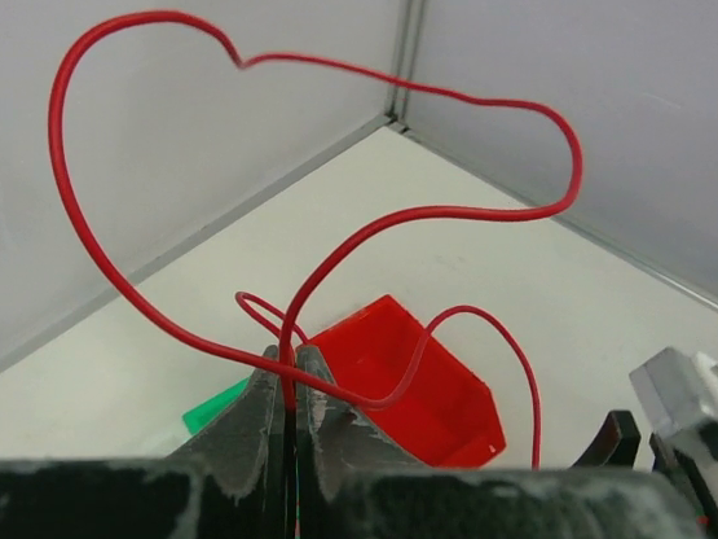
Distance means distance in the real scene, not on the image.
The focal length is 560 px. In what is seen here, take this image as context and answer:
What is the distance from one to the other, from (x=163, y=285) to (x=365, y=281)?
0.247 m

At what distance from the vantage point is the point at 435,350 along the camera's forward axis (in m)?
0.547

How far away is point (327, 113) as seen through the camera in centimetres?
82.6

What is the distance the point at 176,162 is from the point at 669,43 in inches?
22.57

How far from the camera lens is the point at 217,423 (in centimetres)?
9.2

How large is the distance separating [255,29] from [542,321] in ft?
1.547

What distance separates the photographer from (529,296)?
0.700 metres

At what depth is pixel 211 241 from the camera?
0.716m

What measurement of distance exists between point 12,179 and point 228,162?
0.276m

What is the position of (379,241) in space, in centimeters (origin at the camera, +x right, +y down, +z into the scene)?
(2.5, -3.6, 74.1)

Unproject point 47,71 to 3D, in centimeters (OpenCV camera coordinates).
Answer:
(-27.1, -17.2, 46.3)

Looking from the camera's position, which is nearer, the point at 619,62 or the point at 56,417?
the point at 56,417

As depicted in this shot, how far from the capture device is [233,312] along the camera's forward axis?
645 mm

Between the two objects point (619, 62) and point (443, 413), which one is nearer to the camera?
point (443, 413)

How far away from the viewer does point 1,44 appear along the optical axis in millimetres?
423

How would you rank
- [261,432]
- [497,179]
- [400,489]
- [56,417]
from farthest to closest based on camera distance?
[497,179]
[56,417]
[261,432]
[400,489]

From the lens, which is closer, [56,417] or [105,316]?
[56,417]

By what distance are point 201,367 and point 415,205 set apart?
374mm

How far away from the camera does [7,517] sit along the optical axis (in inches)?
1.14

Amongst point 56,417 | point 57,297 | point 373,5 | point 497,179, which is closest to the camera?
point 56,417

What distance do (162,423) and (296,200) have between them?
363 mm

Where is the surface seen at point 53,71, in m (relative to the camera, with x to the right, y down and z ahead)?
(-0.268, -0.173, 0.468)

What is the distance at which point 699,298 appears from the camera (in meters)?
0.732
